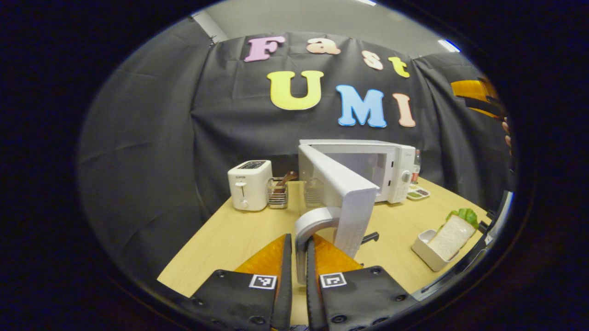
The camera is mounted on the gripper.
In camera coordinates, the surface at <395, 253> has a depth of 24.9 cm.
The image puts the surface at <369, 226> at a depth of 39.0 cm.
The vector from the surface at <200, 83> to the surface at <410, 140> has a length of 157.1 cm.
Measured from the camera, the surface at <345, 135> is 85.5 cm away.
